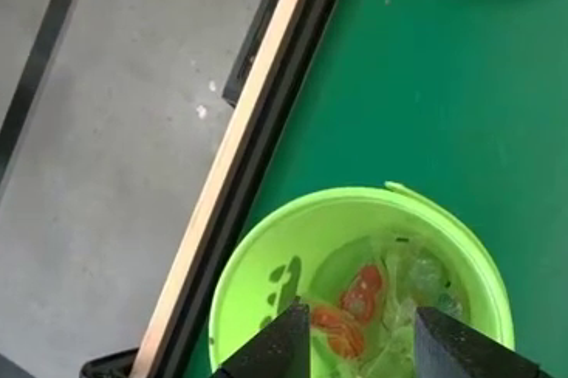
the lime-green cup near column 359, row 343 from gripper fingertips	8.9 inches
